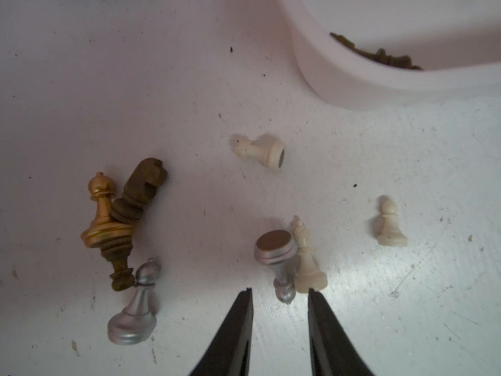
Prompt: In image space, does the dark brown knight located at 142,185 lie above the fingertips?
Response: Yes

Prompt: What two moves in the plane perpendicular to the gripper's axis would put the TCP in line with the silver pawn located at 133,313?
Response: Left: 8.6 centimeters, then down: 3.2 centimeters

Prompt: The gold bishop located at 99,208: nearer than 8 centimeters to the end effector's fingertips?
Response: No

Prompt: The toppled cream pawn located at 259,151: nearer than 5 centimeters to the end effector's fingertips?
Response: No

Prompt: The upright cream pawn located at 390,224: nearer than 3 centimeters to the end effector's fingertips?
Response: No

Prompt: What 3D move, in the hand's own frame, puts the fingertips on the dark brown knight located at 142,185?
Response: Left: 8.0 centimeters, then up: 3.2 centimeters, then forward: 4.8 centimeters

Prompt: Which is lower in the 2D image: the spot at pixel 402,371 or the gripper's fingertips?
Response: The spot at pixel 402,371

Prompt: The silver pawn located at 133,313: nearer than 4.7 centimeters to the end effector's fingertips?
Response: No

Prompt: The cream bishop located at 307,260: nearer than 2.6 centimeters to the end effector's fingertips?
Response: No

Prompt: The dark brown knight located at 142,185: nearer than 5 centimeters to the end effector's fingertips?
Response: No

